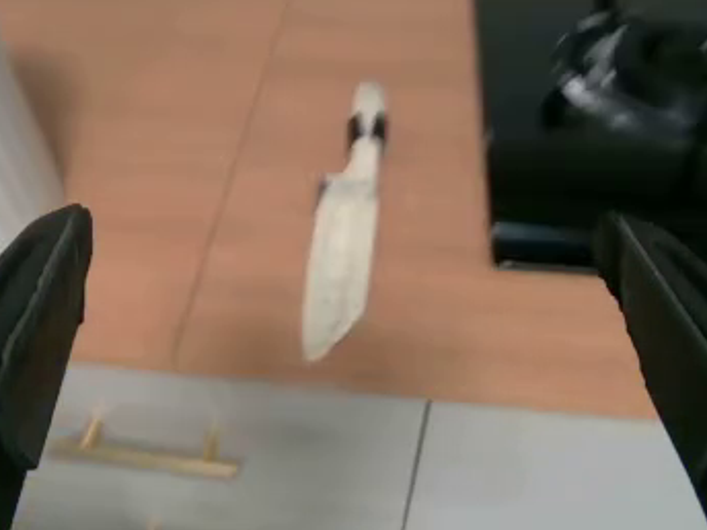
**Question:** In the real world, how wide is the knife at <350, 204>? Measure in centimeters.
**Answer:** Roughly 4.2 centimeters

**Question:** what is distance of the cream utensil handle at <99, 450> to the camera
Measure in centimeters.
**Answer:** Roughly 58.0 centimeters

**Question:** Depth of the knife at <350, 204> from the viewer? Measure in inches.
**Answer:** Roughly 18.5 inches

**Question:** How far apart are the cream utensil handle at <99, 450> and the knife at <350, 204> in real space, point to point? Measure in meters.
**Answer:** Roughly 0.313 meters

